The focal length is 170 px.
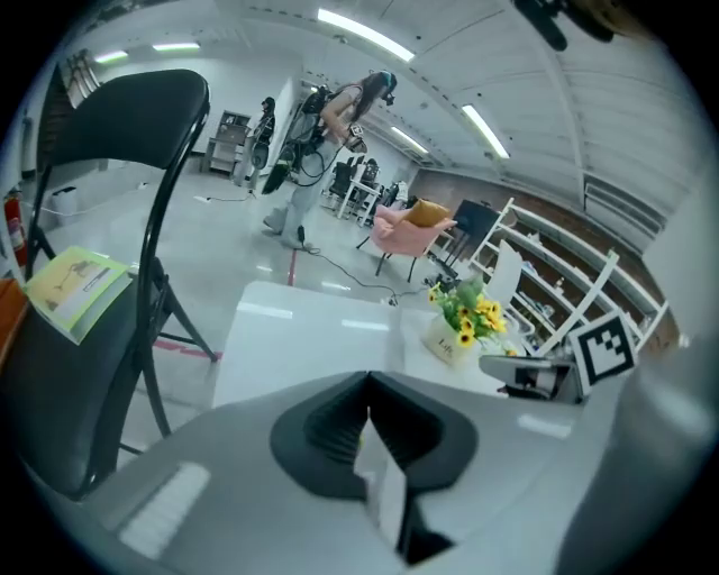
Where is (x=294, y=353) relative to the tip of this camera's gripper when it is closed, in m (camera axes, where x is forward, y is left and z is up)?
(0.120, 0.111, -0.045)

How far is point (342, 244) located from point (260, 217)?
98.7cm

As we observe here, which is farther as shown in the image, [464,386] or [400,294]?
[400,294]

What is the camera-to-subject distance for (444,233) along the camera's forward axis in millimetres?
3959

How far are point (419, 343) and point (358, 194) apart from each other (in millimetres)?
3620

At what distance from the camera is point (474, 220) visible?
3.254 metres

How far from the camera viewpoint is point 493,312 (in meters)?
0.296

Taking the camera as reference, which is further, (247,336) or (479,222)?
(479,222)

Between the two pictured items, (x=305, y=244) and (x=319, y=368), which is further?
(x=305, y=244)

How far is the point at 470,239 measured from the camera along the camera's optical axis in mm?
3507

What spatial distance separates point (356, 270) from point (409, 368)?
1339 mm

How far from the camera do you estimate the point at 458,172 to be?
4074mm

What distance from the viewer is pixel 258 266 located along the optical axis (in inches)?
39.56

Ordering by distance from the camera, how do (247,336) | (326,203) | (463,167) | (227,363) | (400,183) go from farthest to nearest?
(463,167), (326,203), (400,183), (247,336), (227,363)

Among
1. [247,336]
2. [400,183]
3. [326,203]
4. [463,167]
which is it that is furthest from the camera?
[463,167]

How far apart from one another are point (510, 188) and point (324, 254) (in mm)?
4380

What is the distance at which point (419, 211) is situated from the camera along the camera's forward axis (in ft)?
4.596

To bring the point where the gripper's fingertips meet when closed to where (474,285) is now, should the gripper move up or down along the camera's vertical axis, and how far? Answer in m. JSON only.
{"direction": "up", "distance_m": 0.055}

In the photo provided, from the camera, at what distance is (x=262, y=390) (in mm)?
167

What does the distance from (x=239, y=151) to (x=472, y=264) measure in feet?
16.711

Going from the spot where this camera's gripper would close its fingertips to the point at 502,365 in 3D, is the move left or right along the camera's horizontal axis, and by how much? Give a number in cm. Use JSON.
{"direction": "right", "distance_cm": 14.3}

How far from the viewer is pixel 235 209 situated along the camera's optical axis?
1510 millimetres

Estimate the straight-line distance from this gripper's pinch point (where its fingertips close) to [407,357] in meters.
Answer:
0.252

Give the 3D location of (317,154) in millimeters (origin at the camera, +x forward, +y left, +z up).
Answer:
(962, 324, 906)

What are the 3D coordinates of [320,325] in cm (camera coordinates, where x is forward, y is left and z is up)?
(29.7, 8.0, -7.0)

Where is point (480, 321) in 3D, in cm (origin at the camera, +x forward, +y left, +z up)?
(30.1, -23.4, -7.1)

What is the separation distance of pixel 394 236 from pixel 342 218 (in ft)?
6.298
